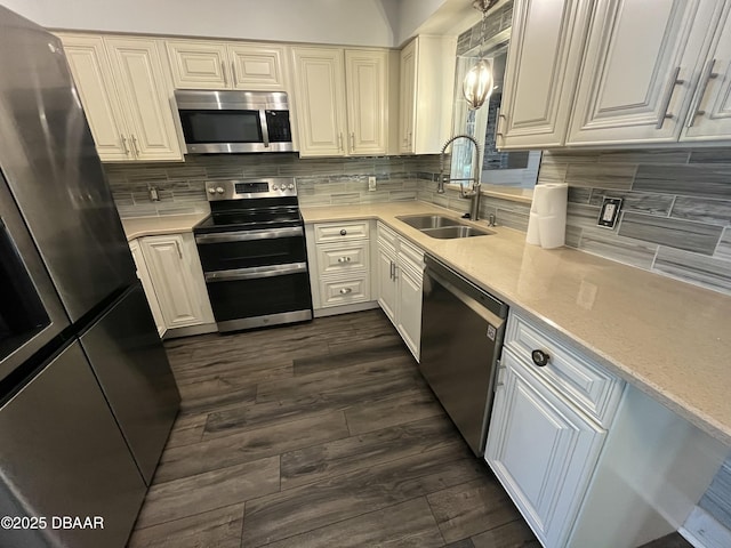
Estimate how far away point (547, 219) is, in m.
1.43
